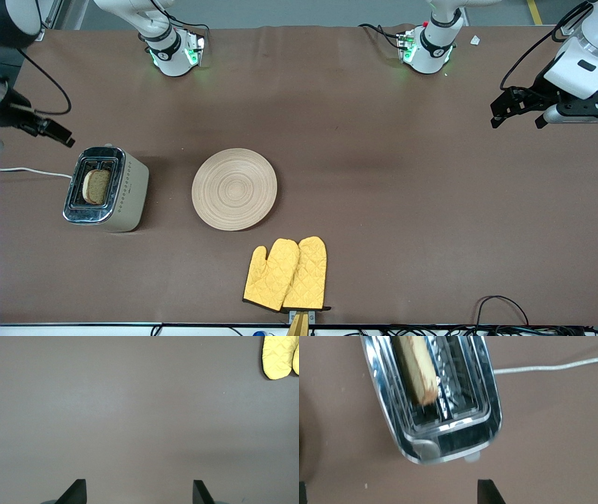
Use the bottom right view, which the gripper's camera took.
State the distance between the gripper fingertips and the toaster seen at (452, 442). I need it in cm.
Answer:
approx 23.8 cm
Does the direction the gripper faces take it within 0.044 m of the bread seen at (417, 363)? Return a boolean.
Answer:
false
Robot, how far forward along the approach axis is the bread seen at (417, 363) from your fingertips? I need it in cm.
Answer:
21.3 cm along the approach axis.
